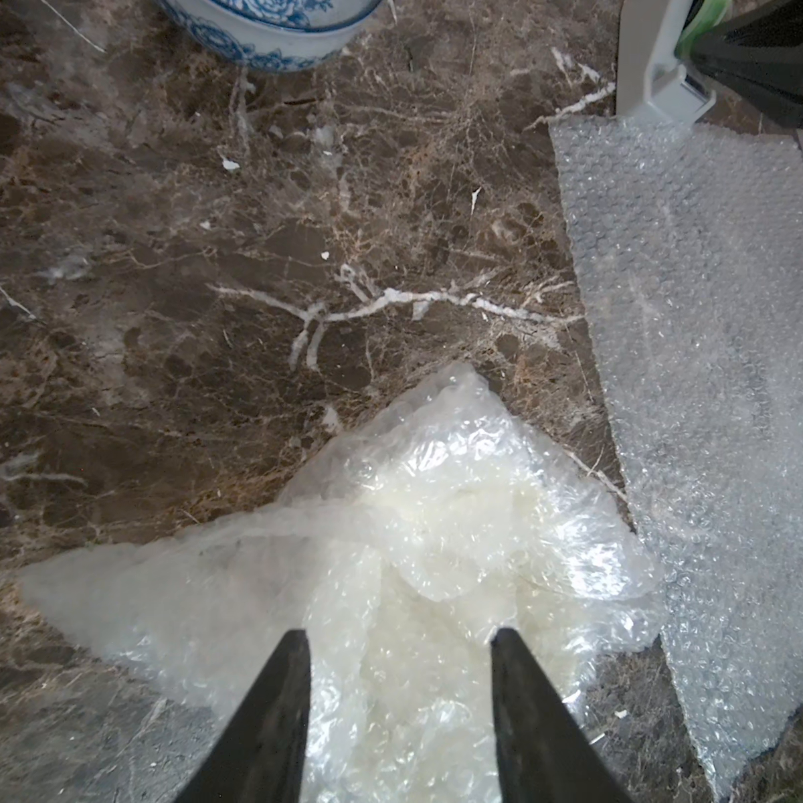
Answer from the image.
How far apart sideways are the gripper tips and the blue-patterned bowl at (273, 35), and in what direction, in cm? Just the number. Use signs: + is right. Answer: -4.7
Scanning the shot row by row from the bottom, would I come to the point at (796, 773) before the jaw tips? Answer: yes
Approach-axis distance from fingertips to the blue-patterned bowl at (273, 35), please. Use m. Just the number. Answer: 0.147
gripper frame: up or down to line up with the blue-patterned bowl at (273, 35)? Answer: up
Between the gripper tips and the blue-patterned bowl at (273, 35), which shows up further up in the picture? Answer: the blue-patterned bowl at (273, 35)
